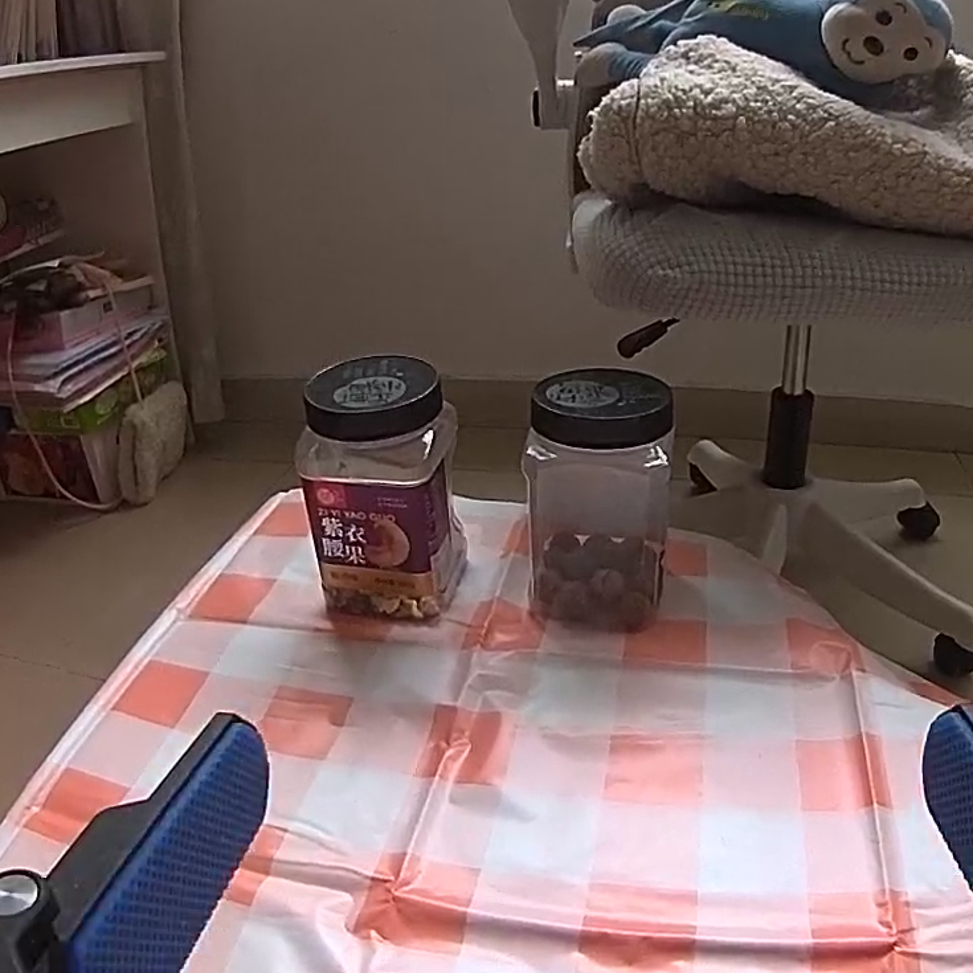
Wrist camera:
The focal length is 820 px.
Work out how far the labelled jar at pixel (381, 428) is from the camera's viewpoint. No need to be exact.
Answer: Approximately 49 centimeters.
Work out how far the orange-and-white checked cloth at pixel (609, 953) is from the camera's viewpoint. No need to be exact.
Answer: Approximately 34 centimeters.
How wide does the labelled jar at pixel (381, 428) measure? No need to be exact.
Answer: Approximately 10 centimeters.
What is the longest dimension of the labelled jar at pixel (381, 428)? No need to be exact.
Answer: Approximately 18 centimeters.
